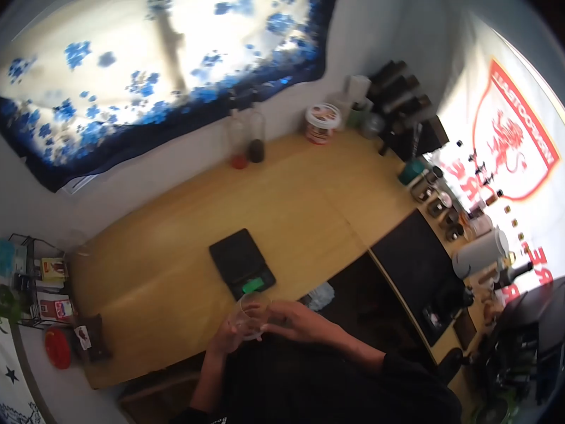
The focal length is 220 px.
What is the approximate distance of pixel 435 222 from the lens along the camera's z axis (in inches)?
27.62

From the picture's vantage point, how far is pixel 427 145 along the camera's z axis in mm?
728

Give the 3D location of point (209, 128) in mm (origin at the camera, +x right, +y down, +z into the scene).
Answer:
(-220, -255, 599)

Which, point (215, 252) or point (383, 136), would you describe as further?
point (383, 136)

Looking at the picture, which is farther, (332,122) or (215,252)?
(332,122)

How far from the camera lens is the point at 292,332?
0.37 meters

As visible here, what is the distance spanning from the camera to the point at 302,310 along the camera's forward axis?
1.305 feet

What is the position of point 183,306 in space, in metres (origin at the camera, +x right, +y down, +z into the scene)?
(-0.289, 0.278, 0.548)

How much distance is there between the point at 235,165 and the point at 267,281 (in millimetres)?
429

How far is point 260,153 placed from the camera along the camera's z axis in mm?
776

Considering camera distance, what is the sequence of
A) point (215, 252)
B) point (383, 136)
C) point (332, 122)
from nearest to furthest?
point (215, 252), point (332, 122), point (383, 136)

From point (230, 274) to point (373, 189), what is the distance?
59.4 cm

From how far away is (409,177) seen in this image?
78.2 cm

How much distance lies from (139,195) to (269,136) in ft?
1.65

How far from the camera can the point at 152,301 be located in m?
0.54

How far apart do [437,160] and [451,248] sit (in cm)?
38.8

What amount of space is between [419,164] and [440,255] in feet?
1.25

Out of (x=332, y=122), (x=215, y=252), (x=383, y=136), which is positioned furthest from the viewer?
(x=383, y=136)

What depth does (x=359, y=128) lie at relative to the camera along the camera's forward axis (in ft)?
2.87

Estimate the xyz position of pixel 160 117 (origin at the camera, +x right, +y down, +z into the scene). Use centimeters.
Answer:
(-32.3, -25.9, 47.4)

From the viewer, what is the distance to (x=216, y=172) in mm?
763

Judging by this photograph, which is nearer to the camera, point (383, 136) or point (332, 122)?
point (332, 122)

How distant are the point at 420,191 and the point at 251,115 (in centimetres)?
69.2
